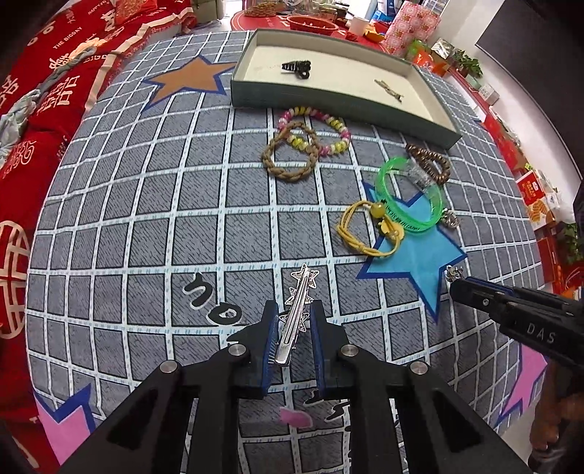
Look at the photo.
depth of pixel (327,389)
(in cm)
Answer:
6.0
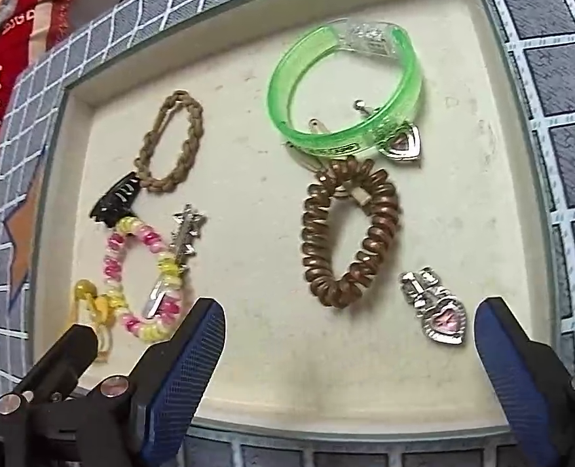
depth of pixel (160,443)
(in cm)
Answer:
7.3
